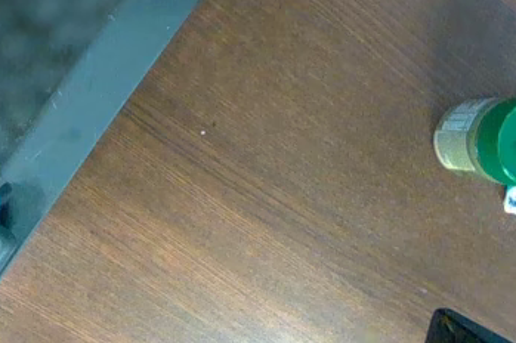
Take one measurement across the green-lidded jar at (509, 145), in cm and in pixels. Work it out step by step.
Physical size ≈ 6.1 cm
Edges: (509, 99), (509, 184)
Size in the image = 184 − 99 = 85 px
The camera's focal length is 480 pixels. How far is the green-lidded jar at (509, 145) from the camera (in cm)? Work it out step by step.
Distance from the camera = focal length × physical size ÷ size in the image = 480 × 6.1 ÷ 85 = 34.4 cm
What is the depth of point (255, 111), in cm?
40.8
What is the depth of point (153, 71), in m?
0.400
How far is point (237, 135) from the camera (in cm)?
40.9
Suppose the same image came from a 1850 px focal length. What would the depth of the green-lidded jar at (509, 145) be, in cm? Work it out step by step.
Distance from the camera = focal length × physical size ÷ size in the image = 1850 × 6.1 ÷ 85 = 132.8 cm
